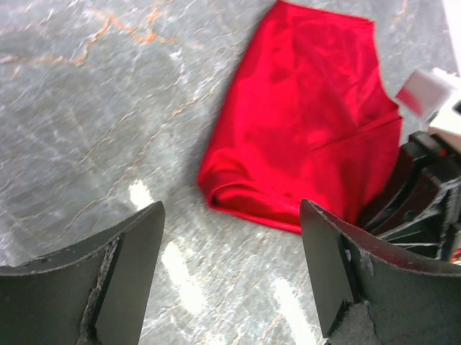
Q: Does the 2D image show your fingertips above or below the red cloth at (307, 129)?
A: below
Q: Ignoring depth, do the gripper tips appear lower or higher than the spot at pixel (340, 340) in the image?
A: higher
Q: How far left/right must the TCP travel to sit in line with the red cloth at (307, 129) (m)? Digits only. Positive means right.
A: 0.072
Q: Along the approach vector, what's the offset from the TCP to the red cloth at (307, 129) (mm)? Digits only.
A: 124
